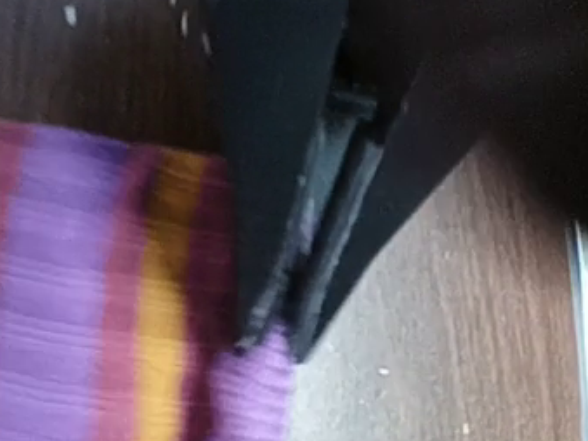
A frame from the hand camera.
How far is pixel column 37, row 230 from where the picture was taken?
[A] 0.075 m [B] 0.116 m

B

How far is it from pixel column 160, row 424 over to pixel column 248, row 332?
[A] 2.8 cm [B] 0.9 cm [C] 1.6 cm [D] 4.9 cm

A

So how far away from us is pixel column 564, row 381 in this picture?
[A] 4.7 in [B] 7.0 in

B

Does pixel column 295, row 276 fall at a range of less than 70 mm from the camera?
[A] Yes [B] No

B

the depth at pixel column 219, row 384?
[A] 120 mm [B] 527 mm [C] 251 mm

A

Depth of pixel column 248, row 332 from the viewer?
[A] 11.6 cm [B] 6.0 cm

A

